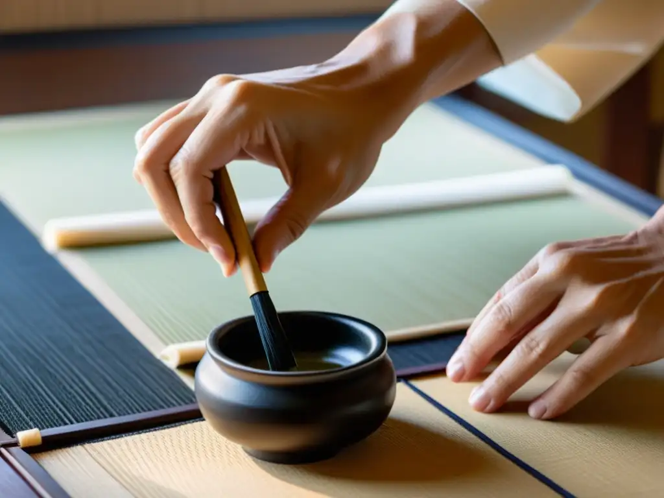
Operator: I'm about to grab the black ink bowl at pixel (300, 393). How wide is it?
Robot: Maybe 93 millimeters.
